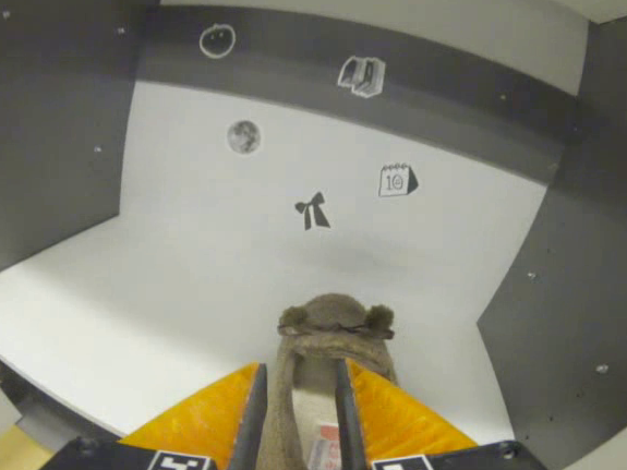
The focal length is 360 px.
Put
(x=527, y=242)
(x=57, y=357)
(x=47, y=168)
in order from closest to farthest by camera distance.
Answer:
(x=57, y=357)
(x=47, y=168)
(x=527, y=242)

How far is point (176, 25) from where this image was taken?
303 mm

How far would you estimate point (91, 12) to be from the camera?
0.21m

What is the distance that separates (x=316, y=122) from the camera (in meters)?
0.33

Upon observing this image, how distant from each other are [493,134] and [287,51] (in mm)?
225

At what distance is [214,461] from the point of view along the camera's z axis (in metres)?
0.07

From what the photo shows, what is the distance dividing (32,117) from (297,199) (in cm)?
28.6

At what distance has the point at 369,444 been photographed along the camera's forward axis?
0.08 m

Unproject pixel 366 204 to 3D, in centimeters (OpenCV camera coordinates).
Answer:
(5.5, -3.5, 35.6)

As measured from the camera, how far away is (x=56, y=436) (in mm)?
253

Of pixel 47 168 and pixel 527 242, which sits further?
pixel 527 242

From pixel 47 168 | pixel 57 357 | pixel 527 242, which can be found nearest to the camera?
pixel 57 357

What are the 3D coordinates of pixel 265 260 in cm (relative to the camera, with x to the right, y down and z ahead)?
(-5.6, 3.3, 40.2)

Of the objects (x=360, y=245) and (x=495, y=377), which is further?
(x=360, y=245)

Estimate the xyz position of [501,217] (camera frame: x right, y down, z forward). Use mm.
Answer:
(197, -20, 329)

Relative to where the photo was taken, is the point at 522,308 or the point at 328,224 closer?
the point at 522,308

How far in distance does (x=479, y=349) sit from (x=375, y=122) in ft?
0.96

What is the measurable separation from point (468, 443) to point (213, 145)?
0.37 m

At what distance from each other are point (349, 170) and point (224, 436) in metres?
0.30

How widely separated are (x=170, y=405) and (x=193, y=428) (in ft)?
0.44

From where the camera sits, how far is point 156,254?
367 mm

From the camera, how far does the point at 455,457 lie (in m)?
0.06

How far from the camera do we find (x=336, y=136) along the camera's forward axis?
333 mm
